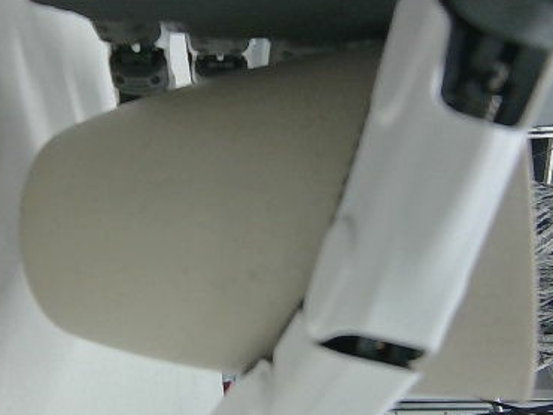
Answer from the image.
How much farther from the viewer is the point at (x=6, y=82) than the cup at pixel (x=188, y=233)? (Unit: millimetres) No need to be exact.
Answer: approximately 82mm
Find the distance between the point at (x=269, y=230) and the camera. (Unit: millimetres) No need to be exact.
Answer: approximately 110mm
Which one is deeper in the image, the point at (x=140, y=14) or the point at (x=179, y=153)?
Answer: the point at (x=179, y=153)
